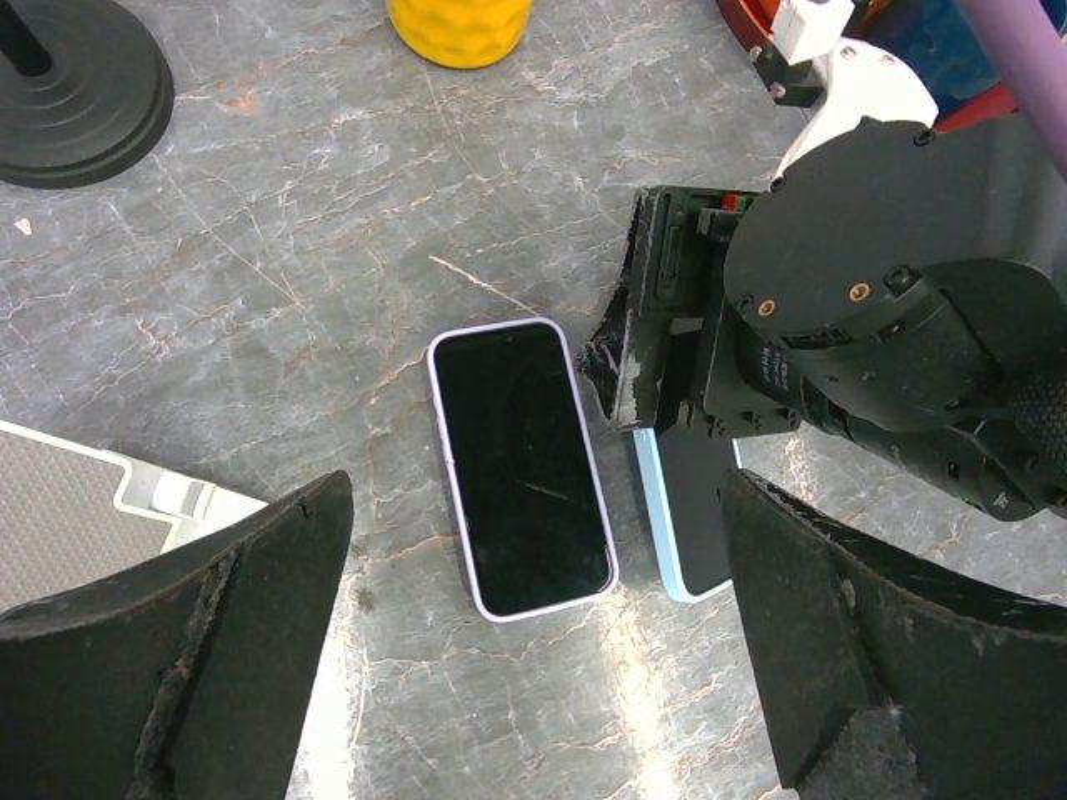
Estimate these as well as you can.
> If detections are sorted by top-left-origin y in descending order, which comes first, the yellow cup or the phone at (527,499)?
The phone
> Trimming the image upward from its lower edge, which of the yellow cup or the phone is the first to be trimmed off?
The phone
